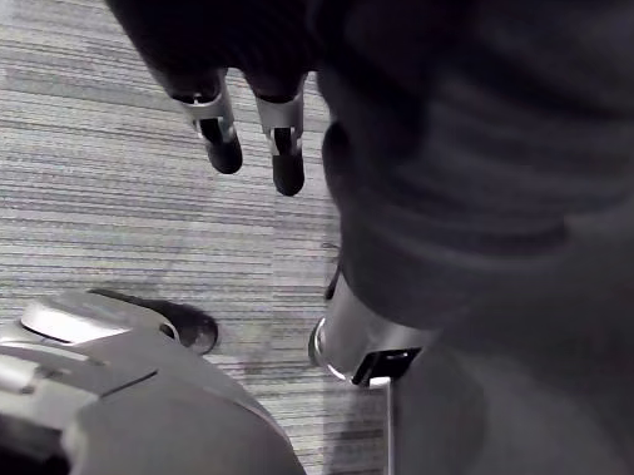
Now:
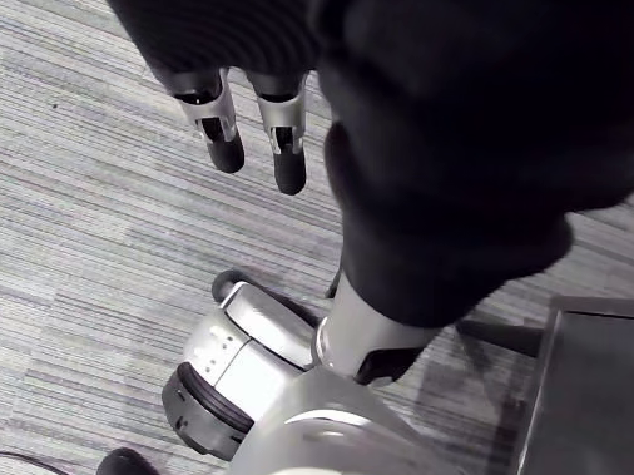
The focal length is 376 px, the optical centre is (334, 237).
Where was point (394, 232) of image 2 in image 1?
on the gripper
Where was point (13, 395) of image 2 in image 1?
out of view
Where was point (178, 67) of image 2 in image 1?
on the gripper
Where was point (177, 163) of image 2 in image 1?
[0, 194]
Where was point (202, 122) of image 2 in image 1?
on the gripper
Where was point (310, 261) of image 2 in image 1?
[184, 257]
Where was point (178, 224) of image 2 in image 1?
[21, 259]
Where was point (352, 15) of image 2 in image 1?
on the gripper
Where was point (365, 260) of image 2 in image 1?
on the gripper
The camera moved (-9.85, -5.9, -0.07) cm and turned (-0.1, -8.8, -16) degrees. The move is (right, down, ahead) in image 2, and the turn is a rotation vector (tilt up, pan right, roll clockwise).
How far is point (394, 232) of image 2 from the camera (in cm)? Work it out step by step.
In image 1: it moves with the camera, so can't triangulate
Depth by eye ≈ 7.8 cm
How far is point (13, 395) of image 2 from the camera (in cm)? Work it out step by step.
In image 1: out of view, so can't triangulate
Depth by eye ≈ 51.9 cm
